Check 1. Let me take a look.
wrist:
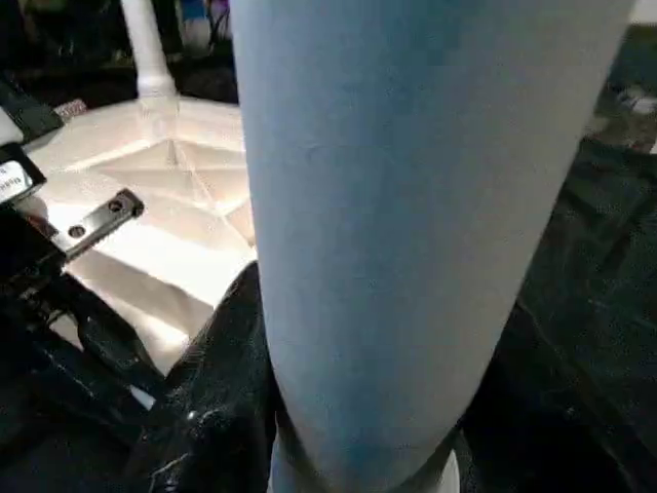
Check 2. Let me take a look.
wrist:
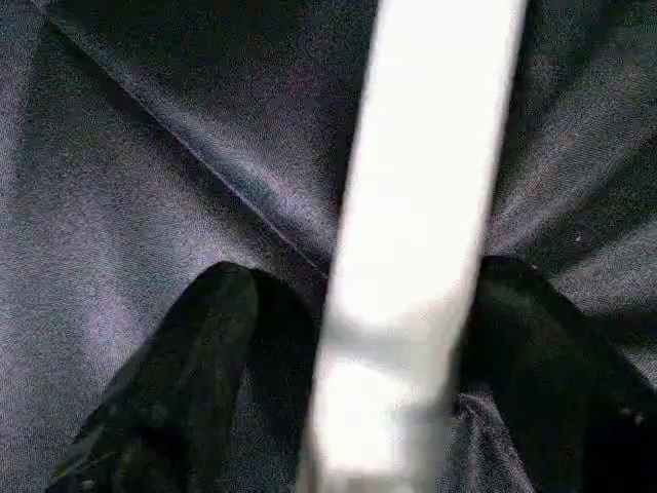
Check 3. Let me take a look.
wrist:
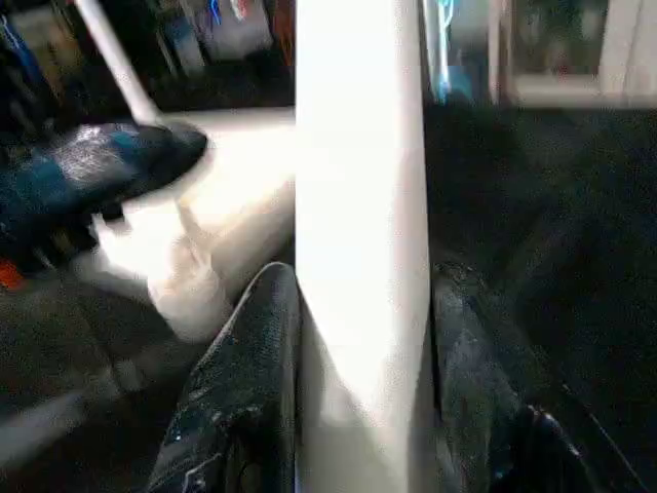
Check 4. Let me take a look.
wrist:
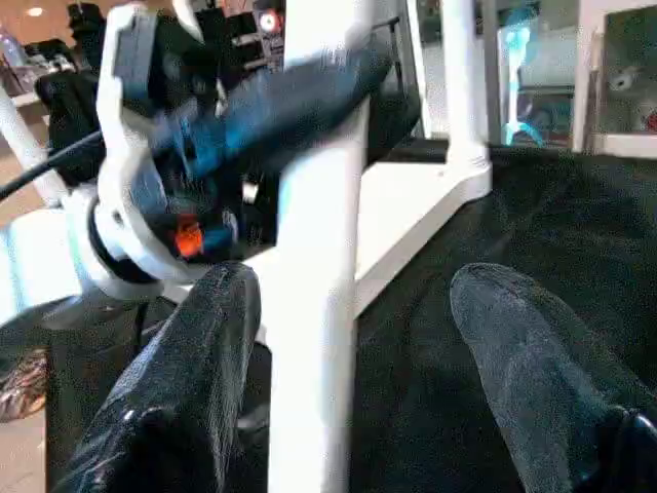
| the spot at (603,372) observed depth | 7 centimetres |
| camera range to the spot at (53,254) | 20 centimetres |
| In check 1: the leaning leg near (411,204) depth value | 5 centimetres |
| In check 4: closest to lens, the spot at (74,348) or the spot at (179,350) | The spot at (179,350) |
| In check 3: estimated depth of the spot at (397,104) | 10 centimetres |
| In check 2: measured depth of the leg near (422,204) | 8 centimetres |
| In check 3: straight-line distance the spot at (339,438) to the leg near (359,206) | 5 centimetres |
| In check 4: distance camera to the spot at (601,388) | 6 centimetres |
